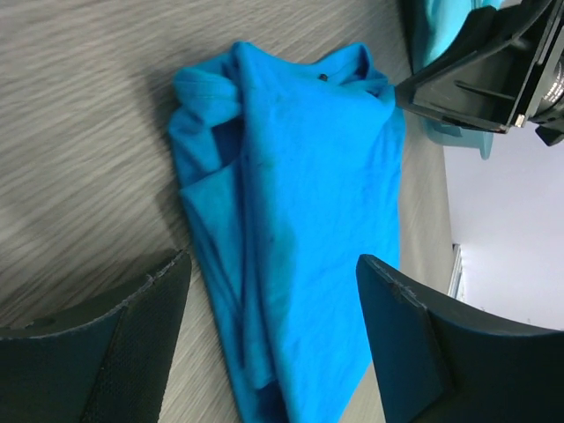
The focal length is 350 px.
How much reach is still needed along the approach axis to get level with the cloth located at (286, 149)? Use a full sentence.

Ignoring sideways offset, the cloth located at (286, 149) is ahead of the fingertips along the gripper's pointing direction by 1.4 inches.

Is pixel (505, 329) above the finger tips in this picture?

No.

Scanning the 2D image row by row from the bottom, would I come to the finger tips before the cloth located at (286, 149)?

Yes.

